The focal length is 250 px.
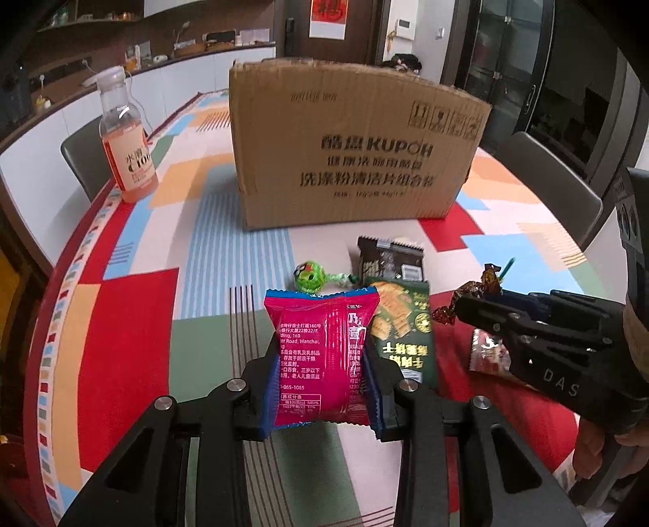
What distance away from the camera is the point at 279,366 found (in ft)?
0.307

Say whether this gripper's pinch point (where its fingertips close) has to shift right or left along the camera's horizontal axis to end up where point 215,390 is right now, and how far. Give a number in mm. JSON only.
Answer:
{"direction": "left", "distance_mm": 35}

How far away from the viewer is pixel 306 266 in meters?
0.182

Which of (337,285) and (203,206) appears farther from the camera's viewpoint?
(203,206)

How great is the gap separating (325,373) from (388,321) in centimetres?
7.2

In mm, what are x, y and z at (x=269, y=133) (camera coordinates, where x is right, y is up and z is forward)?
(-38, 104, 159)

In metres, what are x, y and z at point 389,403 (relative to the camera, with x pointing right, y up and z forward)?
(0.021, -0.040, 0.069)

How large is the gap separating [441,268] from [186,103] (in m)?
1.031

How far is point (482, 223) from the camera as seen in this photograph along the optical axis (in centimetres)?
28.2

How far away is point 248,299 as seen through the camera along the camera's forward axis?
18.9 centimetres

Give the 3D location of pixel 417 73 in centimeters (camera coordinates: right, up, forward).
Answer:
(84.1, 176.4, 152.3)

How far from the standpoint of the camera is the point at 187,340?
6.39 inches

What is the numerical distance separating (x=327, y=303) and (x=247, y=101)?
144 millimetres

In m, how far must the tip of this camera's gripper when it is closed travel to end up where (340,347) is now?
0.036

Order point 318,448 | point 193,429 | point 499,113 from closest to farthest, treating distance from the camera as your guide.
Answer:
point 193,429, point 318,448, point 499,113

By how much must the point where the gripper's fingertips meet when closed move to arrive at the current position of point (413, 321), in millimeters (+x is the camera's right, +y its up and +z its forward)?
(60, 5, 23)

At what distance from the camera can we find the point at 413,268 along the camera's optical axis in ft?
0.639

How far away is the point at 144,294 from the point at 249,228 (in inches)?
4.65

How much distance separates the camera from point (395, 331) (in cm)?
14.8

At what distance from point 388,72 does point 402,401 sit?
0.200 metres

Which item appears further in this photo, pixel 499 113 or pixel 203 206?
pixel 499 113

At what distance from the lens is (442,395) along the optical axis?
0.148m

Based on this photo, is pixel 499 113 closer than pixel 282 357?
No

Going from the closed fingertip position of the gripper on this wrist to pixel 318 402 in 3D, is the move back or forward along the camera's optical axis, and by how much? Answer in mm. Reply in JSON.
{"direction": "back", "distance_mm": 40}

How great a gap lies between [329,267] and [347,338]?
0.396ft

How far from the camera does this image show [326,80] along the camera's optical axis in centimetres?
13.3

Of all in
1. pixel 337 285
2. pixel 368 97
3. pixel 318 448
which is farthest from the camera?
pixel 337 285
